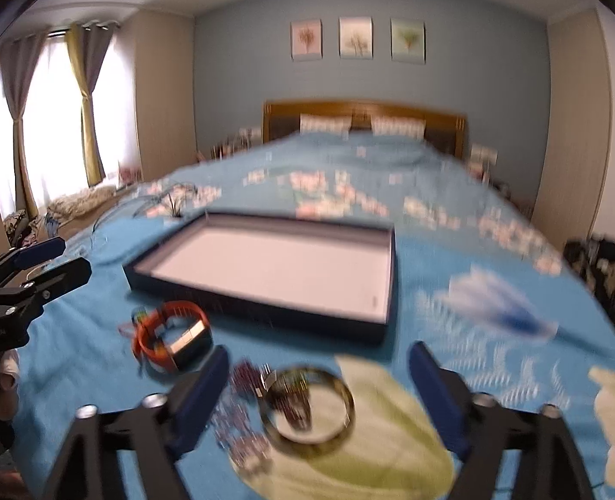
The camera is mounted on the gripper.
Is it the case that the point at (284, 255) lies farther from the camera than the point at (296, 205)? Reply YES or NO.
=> NO
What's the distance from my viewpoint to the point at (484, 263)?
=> 31.6 centimetres
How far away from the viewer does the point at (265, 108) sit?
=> 226.8 centimetres
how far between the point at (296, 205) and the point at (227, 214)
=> 25.4 centimetres
